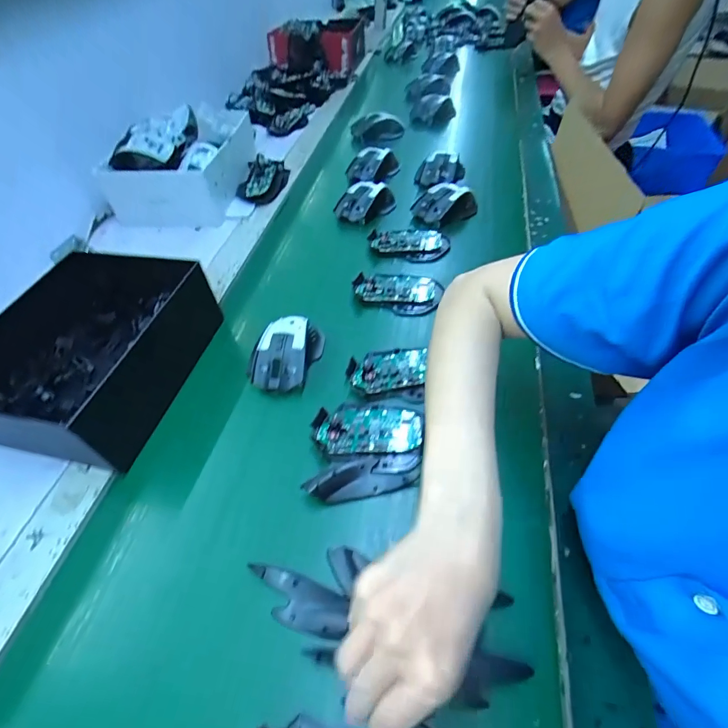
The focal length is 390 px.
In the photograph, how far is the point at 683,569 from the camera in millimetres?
210

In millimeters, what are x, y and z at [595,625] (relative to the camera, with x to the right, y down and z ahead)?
(163, 186, 273)

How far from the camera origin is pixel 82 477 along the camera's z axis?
0.363 m

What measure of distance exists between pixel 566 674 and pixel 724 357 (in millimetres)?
225

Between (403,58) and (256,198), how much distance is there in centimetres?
77.0

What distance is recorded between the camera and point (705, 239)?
20.5 cm

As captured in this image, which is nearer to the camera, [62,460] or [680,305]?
[680,305]

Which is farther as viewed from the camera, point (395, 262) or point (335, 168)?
point (335, 168)

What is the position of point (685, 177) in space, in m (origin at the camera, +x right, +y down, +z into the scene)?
(1.092, -0.629, 1.436)

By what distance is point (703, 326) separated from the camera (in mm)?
221

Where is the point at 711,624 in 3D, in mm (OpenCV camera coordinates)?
(176, 134, 199)

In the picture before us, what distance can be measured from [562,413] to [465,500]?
0.216m

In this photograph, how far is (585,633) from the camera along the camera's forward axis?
271mm

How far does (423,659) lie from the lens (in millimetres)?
176

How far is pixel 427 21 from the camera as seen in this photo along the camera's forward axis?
1.315 meters

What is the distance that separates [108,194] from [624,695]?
862mm

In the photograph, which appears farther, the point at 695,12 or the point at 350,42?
the point at 350,42

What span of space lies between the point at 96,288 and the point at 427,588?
0.513 metres

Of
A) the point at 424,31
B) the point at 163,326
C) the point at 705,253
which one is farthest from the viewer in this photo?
the point at 424,31

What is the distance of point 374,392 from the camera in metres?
0.408

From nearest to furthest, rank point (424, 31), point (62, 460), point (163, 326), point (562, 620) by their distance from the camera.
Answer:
point (562, 620), point (62, 460), point (163, 326), point (424, 31)

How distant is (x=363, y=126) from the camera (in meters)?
0.823

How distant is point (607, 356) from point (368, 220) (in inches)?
17.75
